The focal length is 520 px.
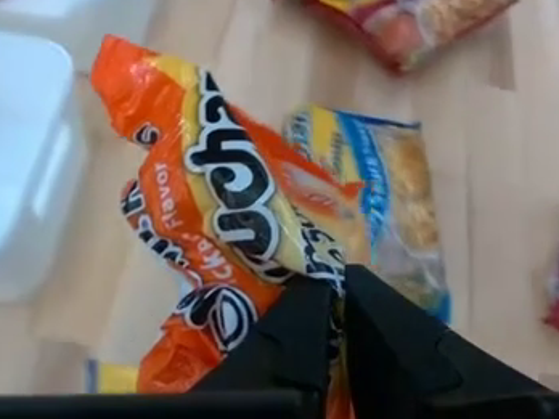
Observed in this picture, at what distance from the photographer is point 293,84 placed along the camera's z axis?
1.335ft

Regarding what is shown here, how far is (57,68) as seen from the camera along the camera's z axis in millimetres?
299

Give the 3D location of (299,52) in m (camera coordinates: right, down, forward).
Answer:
(0.017, -0.129, 0.423)

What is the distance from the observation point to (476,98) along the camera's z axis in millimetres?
417

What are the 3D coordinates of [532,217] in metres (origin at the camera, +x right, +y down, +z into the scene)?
(0.181, 0.006, 0.369)

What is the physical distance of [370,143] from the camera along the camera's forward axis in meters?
0.327

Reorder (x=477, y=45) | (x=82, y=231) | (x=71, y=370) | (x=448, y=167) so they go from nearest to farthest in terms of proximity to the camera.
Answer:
(x=71, y=370) < (x=82, y=231) < (x=448, y=167) < (x=477, y=45)

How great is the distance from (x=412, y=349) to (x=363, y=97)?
358 millimetres

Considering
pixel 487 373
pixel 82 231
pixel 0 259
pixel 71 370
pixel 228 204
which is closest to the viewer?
pixel 487 373

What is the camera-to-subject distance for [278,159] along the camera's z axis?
12.2cm

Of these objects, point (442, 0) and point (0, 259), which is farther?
point (442, 0)

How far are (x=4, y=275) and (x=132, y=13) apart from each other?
198 millimetres

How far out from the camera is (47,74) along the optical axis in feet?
1.010

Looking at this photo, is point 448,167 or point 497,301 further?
point 448,167

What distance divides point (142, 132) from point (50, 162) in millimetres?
187

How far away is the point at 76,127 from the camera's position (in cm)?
31.7

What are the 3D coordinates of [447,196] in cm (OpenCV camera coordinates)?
(12.0, -0.9, 37.1)

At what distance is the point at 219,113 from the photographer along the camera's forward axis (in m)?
0.111

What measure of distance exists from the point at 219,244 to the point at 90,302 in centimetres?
23.8

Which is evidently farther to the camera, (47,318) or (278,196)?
(47,318)

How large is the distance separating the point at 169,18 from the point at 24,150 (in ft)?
0.536

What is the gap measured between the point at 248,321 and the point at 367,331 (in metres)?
0.028

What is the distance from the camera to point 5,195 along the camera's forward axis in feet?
1.084
